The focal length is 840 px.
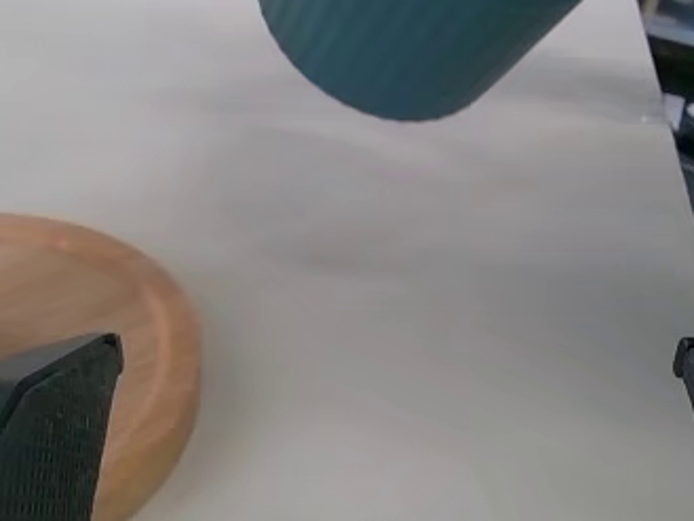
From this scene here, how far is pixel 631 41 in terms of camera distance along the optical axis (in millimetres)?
511

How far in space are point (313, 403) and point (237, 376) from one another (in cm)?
2.3

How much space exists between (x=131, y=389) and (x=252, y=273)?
0.07 metres

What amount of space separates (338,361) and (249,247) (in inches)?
2.41

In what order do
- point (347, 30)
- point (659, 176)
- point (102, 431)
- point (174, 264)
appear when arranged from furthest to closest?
point (659, 176)
point (174, 264)
point (347, 30)
point (102, 431)

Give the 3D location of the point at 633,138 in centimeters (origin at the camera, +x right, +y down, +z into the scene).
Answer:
(13.6, -5.8, 39.9)

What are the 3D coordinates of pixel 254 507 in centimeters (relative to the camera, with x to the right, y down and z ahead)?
(-2.2, 5.8, 19.3)

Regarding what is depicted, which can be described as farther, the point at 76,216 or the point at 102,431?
the point at 76,216

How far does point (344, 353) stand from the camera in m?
0.24

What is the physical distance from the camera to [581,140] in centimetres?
38.9

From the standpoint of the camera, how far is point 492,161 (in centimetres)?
35.9

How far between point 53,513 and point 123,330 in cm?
15.3

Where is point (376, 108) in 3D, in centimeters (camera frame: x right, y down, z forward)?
(0.8, -4.1, 22.8)

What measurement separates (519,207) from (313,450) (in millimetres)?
157

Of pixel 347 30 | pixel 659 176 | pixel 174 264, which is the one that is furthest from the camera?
pixel 659 176

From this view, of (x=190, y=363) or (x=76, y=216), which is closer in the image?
(x=190, y=363)

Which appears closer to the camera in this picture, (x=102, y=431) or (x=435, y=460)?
(x=102, y=431)

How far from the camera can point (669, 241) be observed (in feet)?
1.06

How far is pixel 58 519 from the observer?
0.263 feet

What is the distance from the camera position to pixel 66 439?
3.32 inches

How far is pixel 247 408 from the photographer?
0.22m

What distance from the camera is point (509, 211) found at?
324mm

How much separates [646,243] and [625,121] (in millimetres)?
117
